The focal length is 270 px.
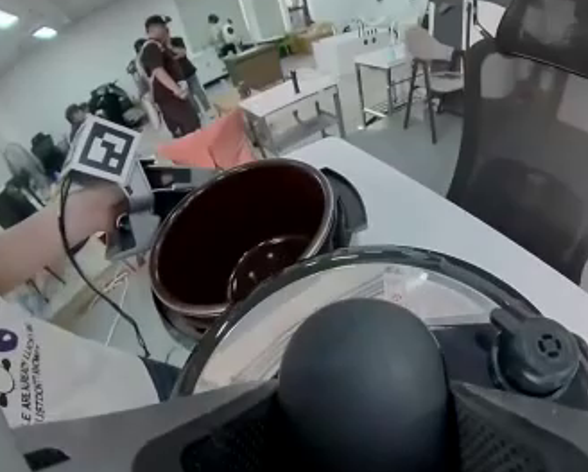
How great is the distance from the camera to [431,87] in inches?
64.79

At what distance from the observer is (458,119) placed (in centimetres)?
207.9

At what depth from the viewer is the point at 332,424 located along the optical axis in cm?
6.9

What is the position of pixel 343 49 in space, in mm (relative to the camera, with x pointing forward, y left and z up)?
(4308, -716, 3352)

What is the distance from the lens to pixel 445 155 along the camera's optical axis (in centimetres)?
180.9

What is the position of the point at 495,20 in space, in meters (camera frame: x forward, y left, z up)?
(1.382, -1.405, 1.710)

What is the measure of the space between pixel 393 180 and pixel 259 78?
15.297 feet

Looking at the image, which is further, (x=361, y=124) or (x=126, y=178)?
(x=361, y=124)

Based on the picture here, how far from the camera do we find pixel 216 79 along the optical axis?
18.784 feet

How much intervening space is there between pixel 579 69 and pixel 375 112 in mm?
2602

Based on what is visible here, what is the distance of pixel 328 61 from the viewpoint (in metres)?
4.445

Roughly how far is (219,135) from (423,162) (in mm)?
1505

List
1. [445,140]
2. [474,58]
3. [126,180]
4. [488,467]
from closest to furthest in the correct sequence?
[488,467]
[126,180]
[474,58]
[445,140]

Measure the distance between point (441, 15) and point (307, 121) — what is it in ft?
4.945

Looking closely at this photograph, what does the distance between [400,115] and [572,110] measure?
226.0cm

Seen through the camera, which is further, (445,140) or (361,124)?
(361,124)

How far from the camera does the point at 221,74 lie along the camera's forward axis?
18.853 ft

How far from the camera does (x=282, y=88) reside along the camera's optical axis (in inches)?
86.00

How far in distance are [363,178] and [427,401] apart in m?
0.586

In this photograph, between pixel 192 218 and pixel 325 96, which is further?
pixel 325 96

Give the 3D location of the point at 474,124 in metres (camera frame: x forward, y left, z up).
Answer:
(0.579, -0.455, 0.304)

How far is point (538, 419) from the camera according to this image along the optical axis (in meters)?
0.038

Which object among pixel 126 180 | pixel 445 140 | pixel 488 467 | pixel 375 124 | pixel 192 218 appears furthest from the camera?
pixel 375 124
